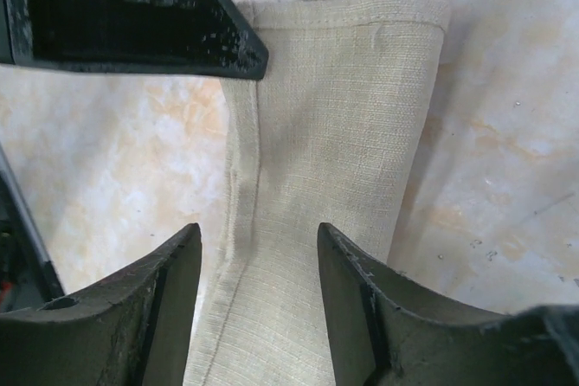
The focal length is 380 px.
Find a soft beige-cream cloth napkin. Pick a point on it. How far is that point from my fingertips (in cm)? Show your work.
Where the fingertips would meet: pixel (259, 232), depth: about 14.9 cm
Soft beige-cream cloth napkin: pixel (326, 122), depth: about 16.2 cm
Ahead = object depth - fingertip depth = 16.2 - 14.9 = 1.3 cm
Right of the fingertips: about 2.9 cm
Down from the fingertips: about -4.6 cm
Total distance = sqrt(ahead^2 + right^2 + down^2) = sqrt(1.3^2 + 2.9^2 + (-4.6)^2) = 5.6 cm
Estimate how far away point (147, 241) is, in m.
0.27
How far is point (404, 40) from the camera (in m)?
0.14
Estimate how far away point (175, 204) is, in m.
0.26
